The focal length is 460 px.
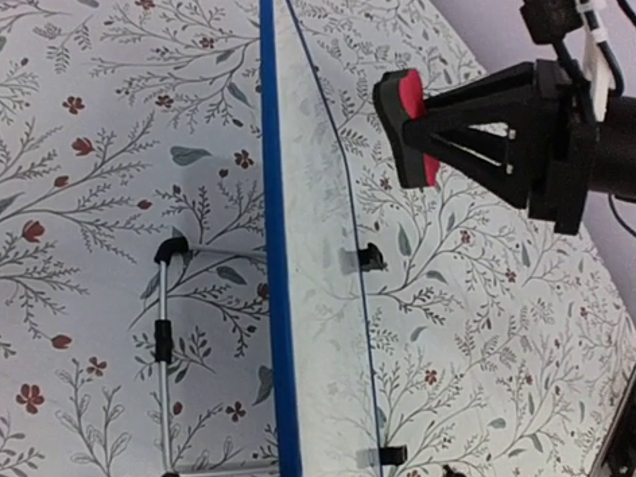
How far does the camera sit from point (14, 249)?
0.805ft

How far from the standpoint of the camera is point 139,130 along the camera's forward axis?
0.324m

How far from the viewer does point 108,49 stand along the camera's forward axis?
0.339 metres

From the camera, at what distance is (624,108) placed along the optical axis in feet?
0.637

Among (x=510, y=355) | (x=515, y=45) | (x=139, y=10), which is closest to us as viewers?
(x=139, y=10)

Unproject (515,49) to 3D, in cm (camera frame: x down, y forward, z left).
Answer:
(-31.0, 66.0, -32.0)

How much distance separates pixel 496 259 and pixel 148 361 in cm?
37.1

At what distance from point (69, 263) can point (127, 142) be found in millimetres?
104

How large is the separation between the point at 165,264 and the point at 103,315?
54 mm

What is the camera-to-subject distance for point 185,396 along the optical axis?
0.265 meters

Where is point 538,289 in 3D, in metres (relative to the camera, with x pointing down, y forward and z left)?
(0.057, 0.497, -0.259)

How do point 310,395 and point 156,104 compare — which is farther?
point 156,104

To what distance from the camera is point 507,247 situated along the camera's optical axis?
1.621ft

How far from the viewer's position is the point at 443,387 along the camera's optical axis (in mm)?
367

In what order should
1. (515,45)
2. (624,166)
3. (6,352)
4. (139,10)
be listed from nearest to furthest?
(624,166), (6,352), (139,10), (515,45)

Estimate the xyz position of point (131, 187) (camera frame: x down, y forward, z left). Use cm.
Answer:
(-3.6, 30.3, 13.0)

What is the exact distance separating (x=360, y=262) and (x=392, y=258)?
0.199 feet

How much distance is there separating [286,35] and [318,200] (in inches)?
3.05

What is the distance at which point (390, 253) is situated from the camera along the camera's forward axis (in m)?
0.398

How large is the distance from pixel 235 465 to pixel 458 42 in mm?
671

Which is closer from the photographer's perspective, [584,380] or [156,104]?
[156,104]

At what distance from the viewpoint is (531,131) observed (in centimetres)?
20.7

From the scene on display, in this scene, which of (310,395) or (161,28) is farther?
(161,28)
